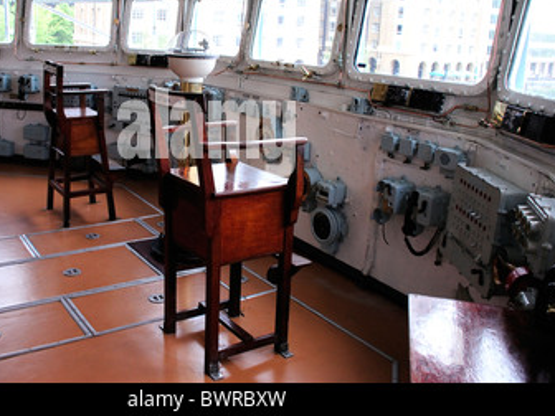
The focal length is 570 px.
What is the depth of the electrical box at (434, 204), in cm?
348.0
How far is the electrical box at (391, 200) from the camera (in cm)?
379.4
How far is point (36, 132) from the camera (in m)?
7.215
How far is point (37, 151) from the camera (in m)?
7.309
